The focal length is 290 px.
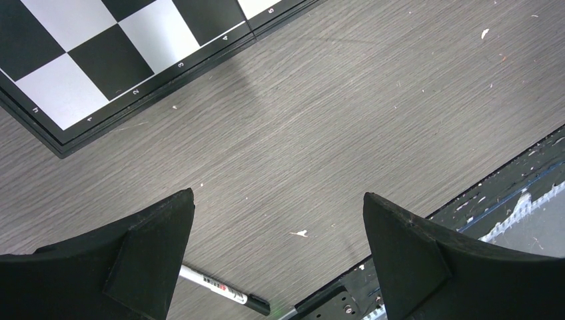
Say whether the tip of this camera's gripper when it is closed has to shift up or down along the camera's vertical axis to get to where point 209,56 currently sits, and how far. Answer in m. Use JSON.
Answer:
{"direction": "up", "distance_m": 0.091}

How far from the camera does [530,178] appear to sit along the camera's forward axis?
416mm

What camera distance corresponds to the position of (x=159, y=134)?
0.23 metres

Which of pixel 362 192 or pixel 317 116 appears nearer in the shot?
pixel 317 116

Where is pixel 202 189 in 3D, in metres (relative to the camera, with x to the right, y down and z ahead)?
(-0.073, 0.025, 0.261)

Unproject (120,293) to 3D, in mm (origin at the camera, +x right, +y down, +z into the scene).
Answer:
(-46, 38, 82)

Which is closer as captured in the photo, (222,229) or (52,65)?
(52,65)

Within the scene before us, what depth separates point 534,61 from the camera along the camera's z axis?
12.80 inches

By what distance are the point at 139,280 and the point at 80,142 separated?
0.480 ft

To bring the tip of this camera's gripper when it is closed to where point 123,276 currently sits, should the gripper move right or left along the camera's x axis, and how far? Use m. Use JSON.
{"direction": "left", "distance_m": 0.044}

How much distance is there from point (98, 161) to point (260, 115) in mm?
133

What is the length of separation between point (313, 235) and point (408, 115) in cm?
16.7

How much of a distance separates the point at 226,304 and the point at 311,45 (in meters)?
0.29

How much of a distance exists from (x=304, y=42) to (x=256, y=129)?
0.08m

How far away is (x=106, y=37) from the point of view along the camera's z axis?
0.575 feet

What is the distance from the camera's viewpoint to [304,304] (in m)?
0.38

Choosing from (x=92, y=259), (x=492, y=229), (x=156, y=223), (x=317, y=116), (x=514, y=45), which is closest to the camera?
(x=92, y=259)

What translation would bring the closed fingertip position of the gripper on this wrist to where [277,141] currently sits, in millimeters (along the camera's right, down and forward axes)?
(-2, -37, 115)

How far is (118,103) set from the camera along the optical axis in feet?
0.63

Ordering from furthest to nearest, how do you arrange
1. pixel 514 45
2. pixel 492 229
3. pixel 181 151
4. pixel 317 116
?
pixel 492 229
pixel 514 45
pixel 317 116
pixel 181 151

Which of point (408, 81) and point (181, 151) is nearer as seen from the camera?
point (181, 151)

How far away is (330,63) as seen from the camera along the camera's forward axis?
249 millimetres

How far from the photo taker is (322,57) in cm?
24.5

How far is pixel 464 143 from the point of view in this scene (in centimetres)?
34.5

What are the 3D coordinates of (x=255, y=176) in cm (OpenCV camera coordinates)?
(-2.5, 1.4, 27.3)

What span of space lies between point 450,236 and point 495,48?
31.0 cm

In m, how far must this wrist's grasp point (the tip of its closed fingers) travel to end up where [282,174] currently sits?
0.13
